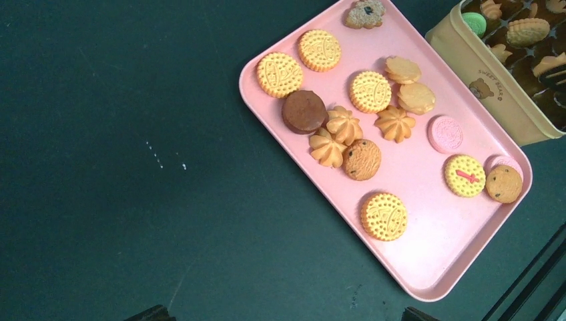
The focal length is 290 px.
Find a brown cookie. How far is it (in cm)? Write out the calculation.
Pixel: (362, 154)
Edges: (361, 139), (361, 180)
Span in pixels = 180 − 139 = 41 px
Physical span ≈ 4.1 cm
Depth = focal length × physical span / span in pixels = 290 × 4.1 / 41 = 29.0 cm
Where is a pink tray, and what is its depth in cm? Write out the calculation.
Pixel: (454, 223)
Edges: (299, 28), (484, 245)
Span in pixels = √((484 − 299)² + (245 − 28)²) = 285 px
Physical span ≈ 30.5 cm
Depth = focal length × physical span / span in pixels = 290 × 30.5 / 285 = 31.0 cm
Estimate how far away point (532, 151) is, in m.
0.354
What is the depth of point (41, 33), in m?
0.274
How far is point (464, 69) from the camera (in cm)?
33.5
